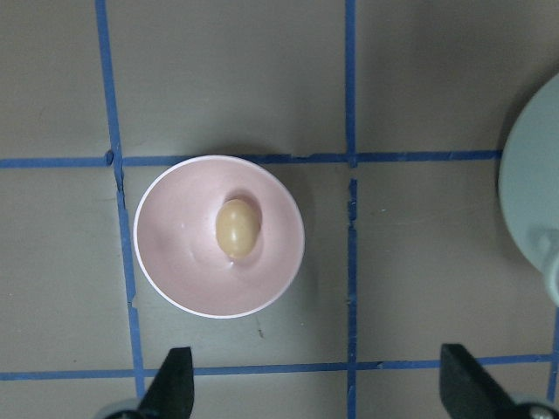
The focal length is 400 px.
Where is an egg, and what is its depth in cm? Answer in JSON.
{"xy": [238, 223], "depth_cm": 39.0}
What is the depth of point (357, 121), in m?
0.41
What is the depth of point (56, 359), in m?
0.45
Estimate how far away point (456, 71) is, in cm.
40.4
